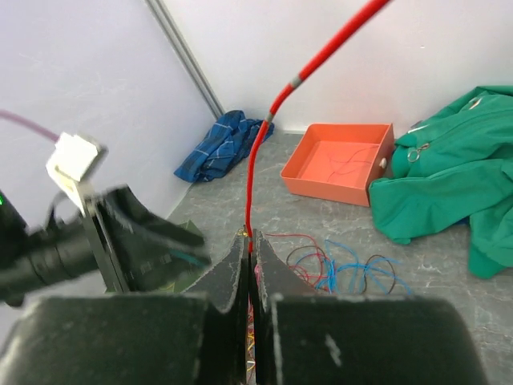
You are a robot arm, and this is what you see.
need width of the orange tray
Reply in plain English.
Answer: Maybe 20.9 centimetres.
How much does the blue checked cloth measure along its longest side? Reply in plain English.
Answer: I'd put the blue checked cloth at 22.9 centimetres.
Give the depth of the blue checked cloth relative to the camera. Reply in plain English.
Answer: 88.3 centimetres, roughly.
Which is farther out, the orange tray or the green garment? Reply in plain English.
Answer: Farther: the orange tray
